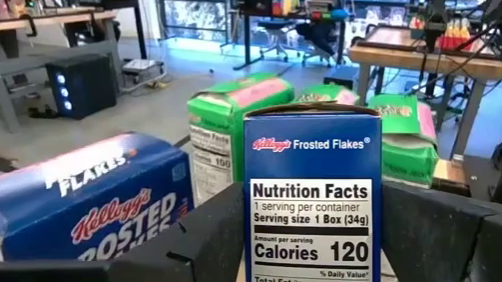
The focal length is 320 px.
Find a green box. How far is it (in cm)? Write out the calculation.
Position in the image: (319, 92)
Endpoints: (303, 92), (358, 95)
Size in pixels = sqrt((358 - 303)**2 + (95 - 92)**2) = 55 px
True size ~ 3.8 cm
Distance = focal length * true size / size in pixels = 320 * 3.8 / 55 = 22.1 cm
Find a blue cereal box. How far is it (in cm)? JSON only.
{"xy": [312, 141], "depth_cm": 9.3}
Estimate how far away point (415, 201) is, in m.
0.079
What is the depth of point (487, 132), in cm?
289.3
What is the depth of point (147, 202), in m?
0.136
